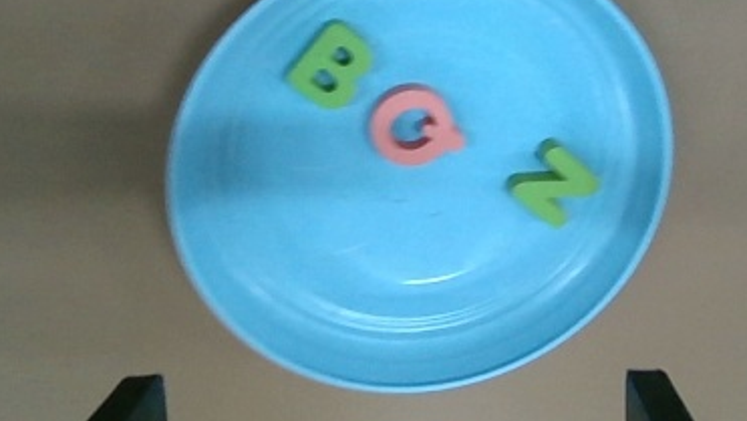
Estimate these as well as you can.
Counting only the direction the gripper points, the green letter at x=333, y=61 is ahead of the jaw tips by 13.8 cm.
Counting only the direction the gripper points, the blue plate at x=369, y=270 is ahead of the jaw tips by 17.1 cm.
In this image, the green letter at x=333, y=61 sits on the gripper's left.
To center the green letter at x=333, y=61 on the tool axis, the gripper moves 3.1 cm left and 6.0 cm up.
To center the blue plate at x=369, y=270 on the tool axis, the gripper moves 2.1 cm left and 3.2 cm down.
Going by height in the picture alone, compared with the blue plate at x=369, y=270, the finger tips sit lower.
